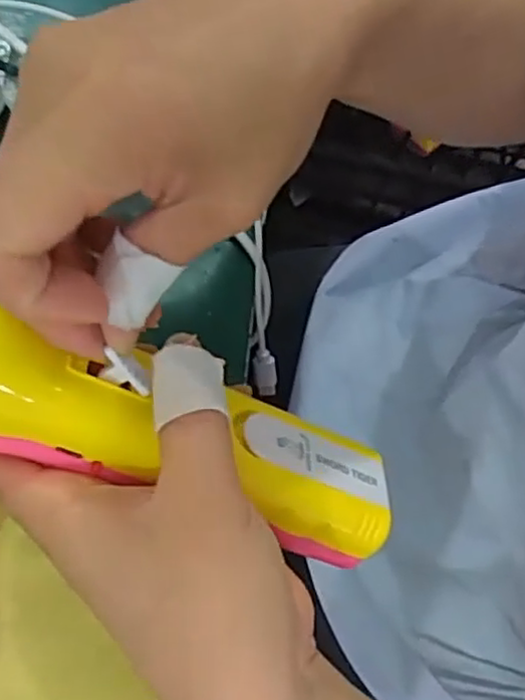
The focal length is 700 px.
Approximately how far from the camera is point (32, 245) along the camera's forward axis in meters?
0.148

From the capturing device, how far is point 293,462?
0.227 metres

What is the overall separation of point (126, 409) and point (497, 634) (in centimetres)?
22.8

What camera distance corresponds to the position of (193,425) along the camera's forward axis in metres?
0.188

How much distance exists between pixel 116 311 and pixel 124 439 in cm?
3.9

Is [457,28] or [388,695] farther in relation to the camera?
[388,695]

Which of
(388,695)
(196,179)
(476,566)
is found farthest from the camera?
(388,695)

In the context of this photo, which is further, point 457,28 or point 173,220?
point 457,28

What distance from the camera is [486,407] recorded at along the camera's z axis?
1.171 ft

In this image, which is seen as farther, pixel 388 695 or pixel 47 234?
pixel 388 695

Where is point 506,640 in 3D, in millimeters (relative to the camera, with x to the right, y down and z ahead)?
(112, 134, 330)

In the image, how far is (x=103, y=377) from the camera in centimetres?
20.5

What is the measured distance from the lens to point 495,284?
391 millimetres

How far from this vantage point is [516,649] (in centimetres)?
32.8

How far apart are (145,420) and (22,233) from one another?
0.253 ft

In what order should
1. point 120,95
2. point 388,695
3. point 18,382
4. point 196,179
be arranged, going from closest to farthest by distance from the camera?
point 120,95
point 196,179
point 18,382
point 388,695

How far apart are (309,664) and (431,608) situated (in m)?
0.167

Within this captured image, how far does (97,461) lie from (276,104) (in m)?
0.110

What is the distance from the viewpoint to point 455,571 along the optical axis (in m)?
0.346

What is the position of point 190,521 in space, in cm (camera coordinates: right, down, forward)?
(-1.9, 4.5, 18.2)

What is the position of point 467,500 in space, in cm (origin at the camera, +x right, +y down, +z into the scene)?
(10.1, 7.5, 35.3)

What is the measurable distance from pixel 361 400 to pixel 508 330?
0.086 meters

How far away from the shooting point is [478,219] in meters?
0.429
